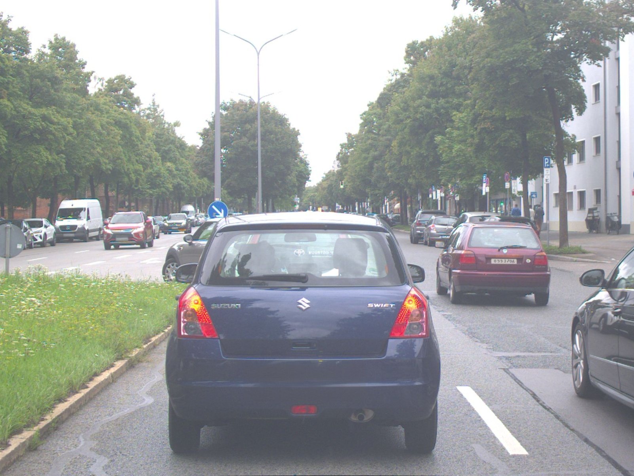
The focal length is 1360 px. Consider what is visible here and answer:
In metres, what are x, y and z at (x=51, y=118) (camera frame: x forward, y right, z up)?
(68.29, -13.35, 5.94)

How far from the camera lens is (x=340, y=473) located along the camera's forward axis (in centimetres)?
785

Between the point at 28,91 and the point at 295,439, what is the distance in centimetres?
5874

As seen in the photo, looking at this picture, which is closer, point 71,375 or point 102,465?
point 102,465

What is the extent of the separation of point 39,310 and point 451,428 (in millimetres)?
7644

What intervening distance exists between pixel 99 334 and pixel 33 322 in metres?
2.24

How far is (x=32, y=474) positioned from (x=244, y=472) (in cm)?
122

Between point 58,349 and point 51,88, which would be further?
point 51,88

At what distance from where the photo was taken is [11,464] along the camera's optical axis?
7718 mm

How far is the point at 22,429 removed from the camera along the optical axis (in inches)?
332

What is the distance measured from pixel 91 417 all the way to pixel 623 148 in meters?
64.7

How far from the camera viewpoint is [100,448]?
8717 millimetres

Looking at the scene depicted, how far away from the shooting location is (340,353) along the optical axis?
7.89 metres

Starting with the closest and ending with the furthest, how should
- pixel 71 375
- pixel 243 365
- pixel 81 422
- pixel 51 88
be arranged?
pixel 243 365, pixel 81 422, pixel 71 375, pixel 51 88

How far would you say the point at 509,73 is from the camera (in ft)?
150

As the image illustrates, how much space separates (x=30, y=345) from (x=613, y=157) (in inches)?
2531

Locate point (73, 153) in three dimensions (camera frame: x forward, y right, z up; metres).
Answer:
(76.88, -13.77, 4.72)

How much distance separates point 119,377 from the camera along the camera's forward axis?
11.8 m

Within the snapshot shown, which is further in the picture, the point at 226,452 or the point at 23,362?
the point at 23,362

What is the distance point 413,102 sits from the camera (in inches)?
2858

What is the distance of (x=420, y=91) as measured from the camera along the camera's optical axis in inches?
2878

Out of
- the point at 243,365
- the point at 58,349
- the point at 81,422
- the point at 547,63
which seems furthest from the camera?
the point at 547,63

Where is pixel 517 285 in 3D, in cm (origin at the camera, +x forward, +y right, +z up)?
(2171, 320, -76)
